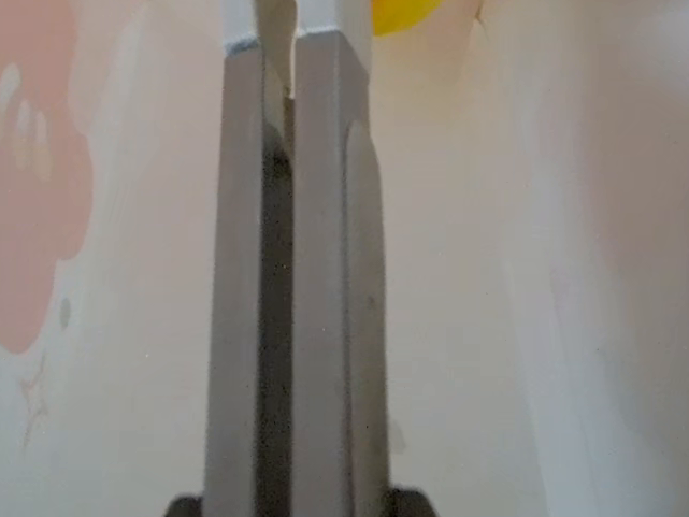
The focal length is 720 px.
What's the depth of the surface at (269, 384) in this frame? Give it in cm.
9
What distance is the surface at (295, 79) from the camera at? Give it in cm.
10
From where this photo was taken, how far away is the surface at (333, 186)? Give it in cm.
9
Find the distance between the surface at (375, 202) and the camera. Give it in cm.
10
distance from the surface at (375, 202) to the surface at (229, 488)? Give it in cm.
4
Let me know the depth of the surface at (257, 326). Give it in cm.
9
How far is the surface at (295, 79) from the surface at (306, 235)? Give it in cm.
2
